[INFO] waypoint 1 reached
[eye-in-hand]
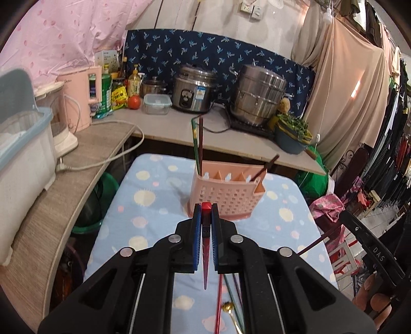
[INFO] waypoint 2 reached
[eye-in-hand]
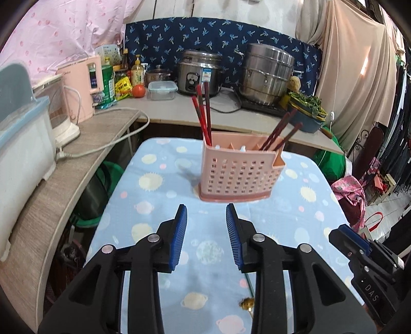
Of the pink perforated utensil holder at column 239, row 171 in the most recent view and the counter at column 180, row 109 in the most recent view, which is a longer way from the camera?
When the pink perforated utensil holder at column 239, row 171 in the most recent view and the counter at column 180, row 109 in the most recent view are compared by camera distance, the farther is the counter.
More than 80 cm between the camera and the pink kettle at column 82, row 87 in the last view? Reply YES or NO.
NO
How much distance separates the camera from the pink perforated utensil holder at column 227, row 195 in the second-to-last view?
Relative to the camera, the pink perforated utensil holder at column 227, row 195 in the second-to-last view sits at a depth of 35.8 cm.
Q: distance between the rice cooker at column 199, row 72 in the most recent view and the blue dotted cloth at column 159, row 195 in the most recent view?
The estimated distance from the blue dotted cloth at column 159, row 195 in the most recent view to the rice cooker at column 199, row 72 in the most recent view is 66.0 cm.
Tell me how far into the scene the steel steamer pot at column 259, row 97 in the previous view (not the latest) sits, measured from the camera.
The z-distance from the camera to the steel steamer pot at column 259, row 97 in the previous view (not the latest) is 71.6 cm.
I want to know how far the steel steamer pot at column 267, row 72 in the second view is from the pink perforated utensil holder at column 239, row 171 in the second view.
The steel steamer pot at column 267, row 72 in the second view and the pink perforated utensil holder at column 239, row 171 in the second view sit about 60.6 cm from each other.
